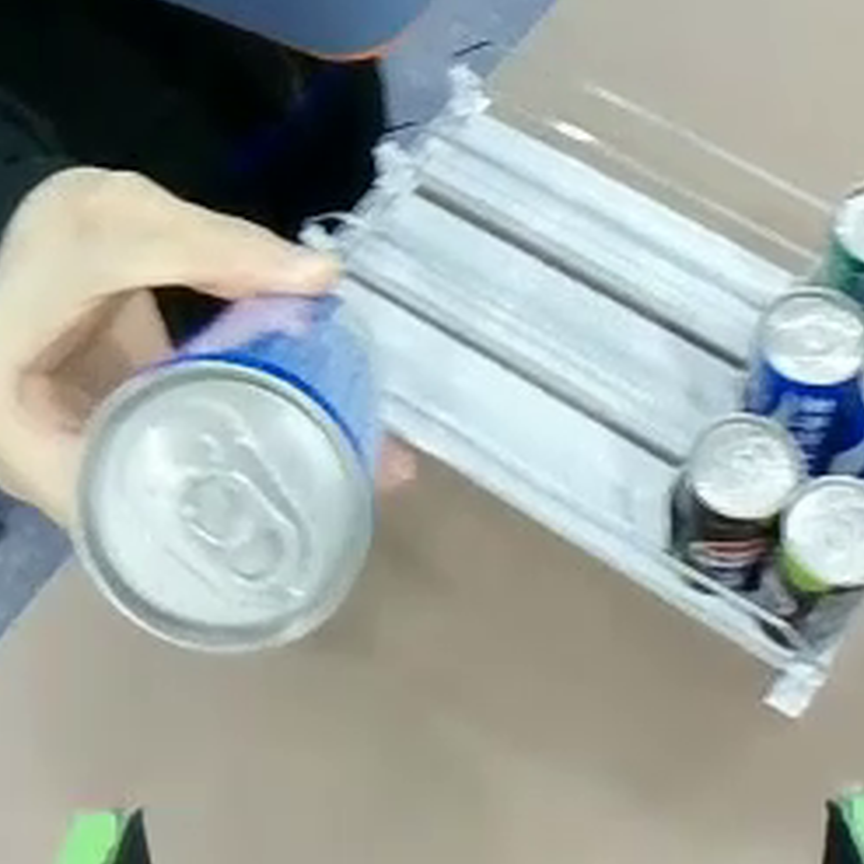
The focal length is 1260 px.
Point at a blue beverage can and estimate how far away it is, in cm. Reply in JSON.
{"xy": [816, 337], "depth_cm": 56.2}
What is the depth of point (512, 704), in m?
0.641
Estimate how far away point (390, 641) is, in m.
0.658
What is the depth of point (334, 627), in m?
0.662
